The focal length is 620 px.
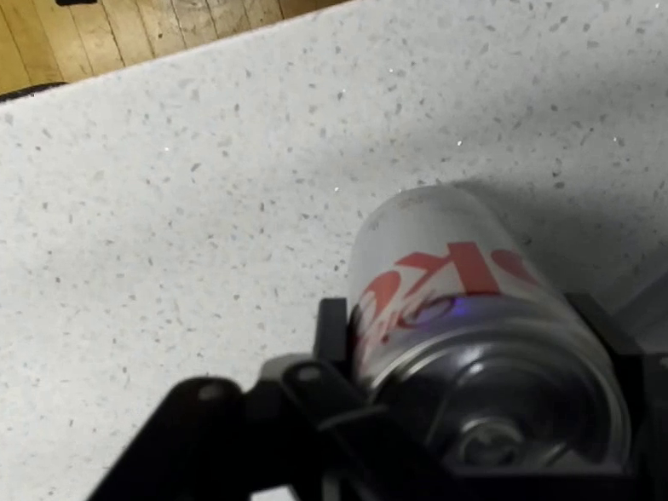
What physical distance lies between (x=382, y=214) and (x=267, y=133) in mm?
58

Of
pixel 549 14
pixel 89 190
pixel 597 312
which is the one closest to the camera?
pixel 597 312

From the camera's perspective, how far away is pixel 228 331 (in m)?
0.26

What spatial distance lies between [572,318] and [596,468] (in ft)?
0.10

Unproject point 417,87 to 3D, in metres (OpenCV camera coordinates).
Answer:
(0.029, -0.057, 0.220)

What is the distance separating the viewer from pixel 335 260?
241 mm

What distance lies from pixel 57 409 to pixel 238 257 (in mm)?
114

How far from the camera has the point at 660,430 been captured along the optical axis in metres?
0.10

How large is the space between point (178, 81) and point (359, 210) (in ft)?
0.27

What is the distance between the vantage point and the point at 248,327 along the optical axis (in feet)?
0.83

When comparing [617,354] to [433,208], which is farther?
[433,208]

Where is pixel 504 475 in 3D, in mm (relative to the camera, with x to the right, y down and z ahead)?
(27, 35, 96)

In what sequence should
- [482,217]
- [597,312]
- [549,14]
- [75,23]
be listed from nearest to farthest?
[597,312] < [482,217] < [549,14] < [75,23]

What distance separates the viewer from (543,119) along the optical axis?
219 mm

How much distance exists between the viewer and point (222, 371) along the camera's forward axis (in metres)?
0.26

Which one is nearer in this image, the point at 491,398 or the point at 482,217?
the point at 491,398

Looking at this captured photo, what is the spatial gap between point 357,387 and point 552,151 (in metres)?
0.14

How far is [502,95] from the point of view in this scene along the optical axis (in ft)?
0.71

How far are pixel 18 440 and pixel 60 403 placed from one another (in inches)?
1.25

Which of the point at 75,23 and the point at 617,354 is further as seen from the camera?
the point at 75,23

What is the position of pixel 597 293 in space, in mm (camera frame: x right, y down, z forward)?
(100, 16, 236)

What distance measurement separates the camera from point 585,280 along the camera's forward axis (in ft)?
0.77

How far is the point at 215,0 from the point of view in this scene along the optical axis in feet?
3.87
